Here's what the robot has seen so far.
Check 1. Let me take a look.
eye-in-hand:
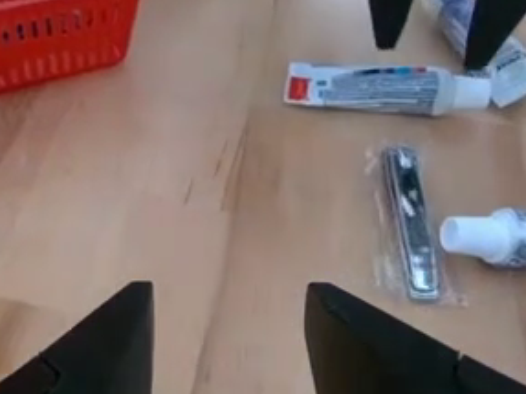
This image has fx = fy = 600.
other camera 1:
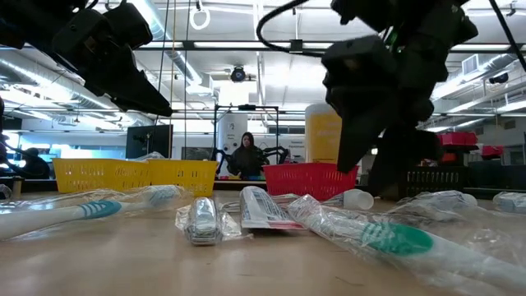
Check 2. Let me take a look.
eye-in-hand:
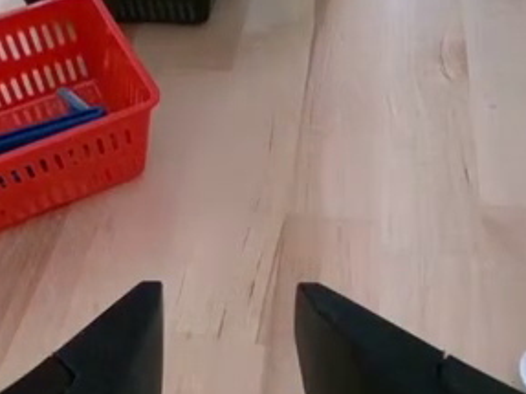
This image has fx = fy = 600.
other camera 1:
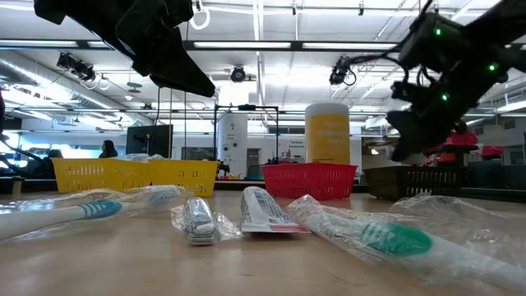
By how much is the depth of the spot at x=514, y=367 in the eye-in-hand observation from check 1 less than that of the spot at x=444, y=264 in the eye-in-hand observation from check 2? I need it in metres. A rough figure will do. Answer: 0.04 m
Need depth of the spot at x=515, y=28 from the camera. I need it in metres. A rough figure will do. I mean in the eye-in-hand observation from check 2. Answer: around 0.39 m
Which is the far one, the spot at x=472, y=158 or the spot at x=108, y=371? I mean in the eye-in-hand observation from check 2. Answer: the spot at x=472, y=158
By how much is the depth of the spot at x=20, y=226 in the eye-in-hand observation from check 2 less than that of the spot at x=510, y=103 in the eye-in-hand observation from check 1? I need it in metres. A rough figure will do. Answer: 0.05 m
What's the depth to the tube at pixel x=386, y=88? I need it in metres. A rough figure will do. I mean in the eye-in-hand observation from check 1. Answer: around 0.32 m
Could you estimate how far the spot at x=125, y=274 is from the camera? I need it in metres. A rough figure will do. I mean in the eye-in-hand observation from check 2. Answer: around 0.28 m
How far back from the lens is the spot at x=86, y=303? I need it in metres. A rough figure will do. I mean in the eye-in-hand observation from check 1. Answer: around 0.23 m
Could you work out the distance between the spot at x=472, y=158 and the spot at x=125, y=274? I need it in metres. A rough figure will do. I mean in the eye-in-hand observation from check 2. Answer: around 0.19 m
